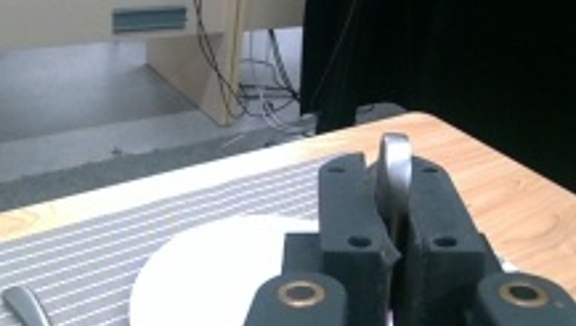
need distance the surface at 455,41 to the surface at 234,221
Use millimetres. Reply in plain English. Taking depth into account, the surface at 455,41 and the surface at 234,221 are 1271 millimetres apart.
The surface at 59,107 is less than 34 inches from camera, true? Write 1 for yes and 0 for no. 0
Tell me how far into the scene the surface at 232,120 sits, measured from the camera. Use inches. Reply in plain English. From where the picture was taken, the surface at 232,120 is about 75.4 inches away.
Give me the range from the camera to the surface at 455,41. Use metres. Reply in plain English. From the viewpoint of this photo, the surface at 455,41 is 1.571 metres away.
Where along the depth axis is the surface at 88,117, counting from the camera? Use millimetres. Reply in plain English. Relative to the camera, the surface at 88,117 sits at a depth of 1819 millimetres.
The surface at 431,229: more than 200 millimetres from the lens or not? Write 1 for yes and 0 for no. 0
